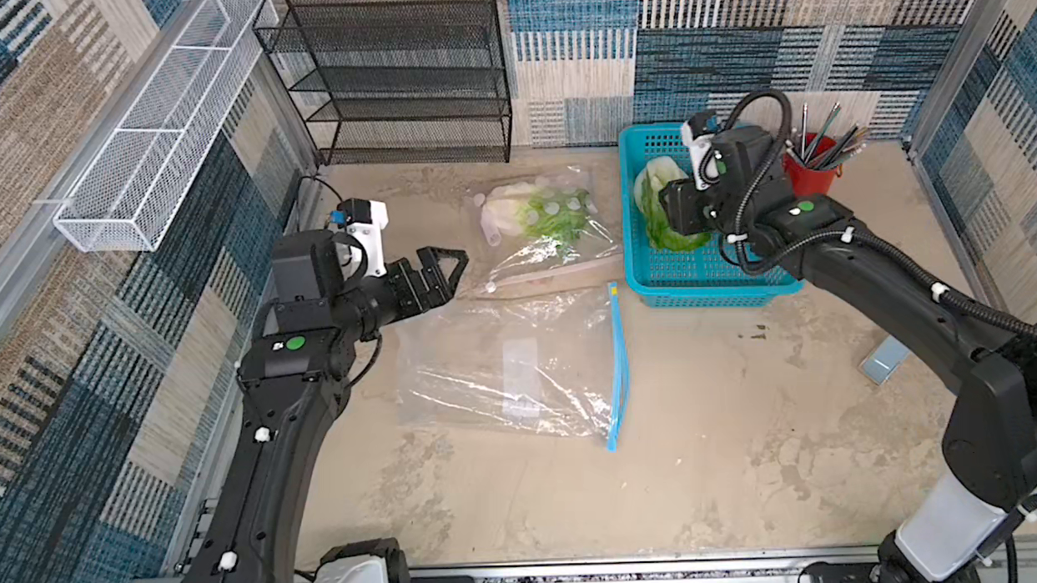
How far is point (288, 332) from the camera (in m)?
0.600
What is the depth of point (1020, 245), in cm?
98.5
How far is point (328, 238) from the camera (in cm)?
61.5
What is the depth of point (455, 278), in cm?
72.8
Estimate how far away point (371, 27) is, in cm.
105.4
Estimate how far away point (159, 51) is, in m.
0.817
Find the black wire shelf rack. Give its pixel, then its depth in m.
(369, 62), 1.114 m
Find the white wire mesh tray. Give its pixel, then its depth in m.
(139, 181), 0.730 m
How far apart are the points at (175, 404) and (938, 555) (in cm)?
93.8
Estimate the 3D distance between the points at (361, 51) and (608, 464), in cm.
78.2
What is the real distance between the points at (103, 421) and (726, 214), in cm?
76.2
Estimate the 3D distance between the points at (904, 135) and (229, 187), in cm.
122.3
